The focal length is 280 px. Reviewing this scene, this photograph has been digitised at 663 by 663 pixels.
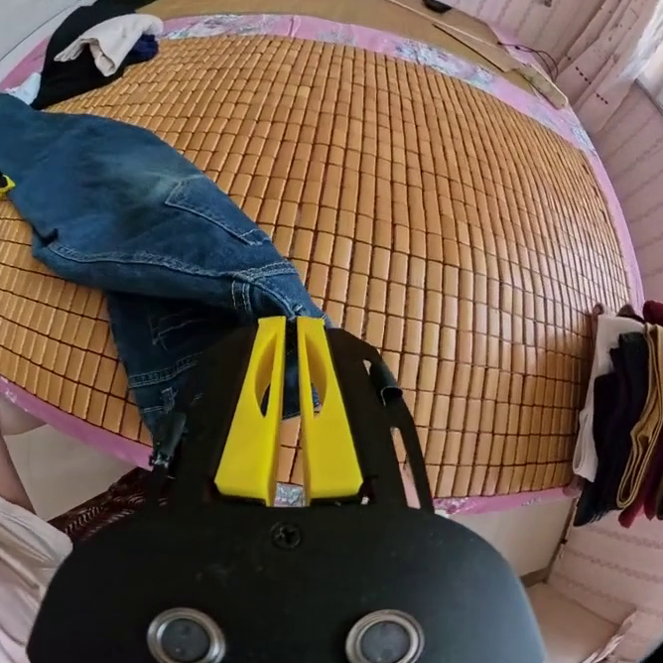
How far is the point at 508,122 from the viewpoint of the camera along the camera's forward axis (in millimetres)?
496

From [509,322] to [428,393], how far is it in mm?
174

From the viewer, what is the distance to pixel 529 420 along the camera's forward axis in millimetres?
348

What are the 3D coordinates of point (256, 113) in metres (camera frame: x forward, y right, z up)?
(0.374, -0.116, 0.372)

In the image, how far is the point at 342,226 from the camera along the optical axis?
0.35m

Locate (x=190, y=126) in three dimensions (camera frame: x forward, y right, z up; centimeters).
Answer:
(35.1, -22.9, 34.8)

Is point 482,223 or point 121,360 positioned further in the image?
point 482,223

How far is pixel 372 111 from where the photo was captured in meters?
0.41

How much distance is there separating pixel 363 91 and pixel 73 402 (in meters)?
0.71

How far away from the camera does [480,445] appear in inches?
12.92

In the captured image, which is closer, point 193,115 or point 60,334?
point 60,334

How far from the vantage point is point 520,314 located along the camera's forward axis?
0.38 metres

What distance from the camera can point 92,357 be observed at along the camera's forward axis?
0.26 m

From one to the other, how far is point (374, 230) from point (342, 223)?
0.04m

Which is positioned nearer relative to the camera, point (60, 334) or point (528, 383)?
point (60, 334)

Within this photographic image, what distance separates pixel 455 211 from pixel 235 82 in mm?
472

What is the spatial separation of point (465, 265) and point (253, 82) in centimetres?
50.6

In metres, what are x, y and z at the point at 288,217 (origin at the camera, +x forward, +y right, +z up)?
(0.339, -0.054, 0.147)

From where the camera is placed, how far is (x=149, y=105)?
1.140 feet

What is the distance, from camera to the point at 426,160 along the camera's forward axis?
1.333 ft

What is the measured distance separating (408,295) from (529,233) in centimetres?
29.6
